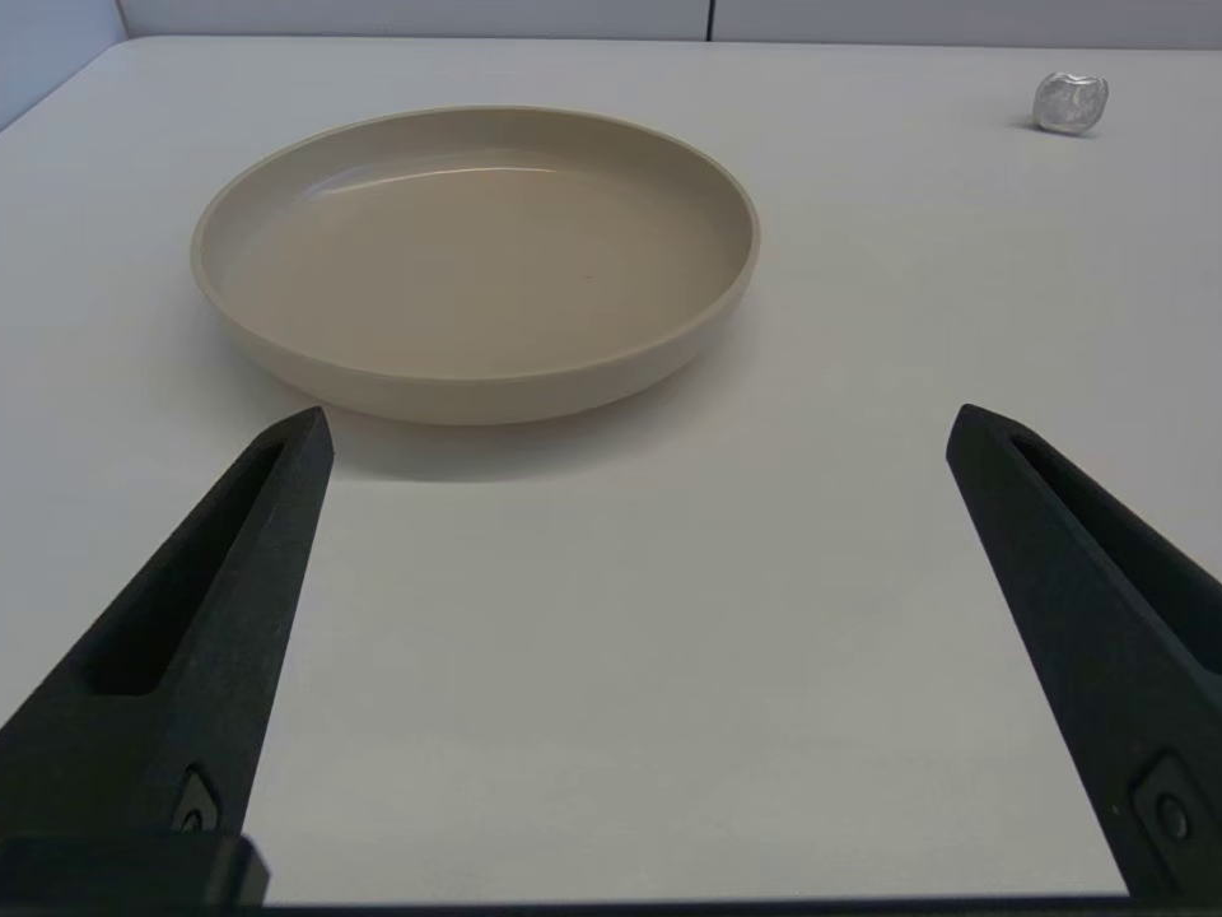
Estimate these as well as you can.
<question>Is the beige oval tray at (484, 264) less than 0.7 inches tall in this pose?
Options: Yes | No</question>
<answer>No</answer>
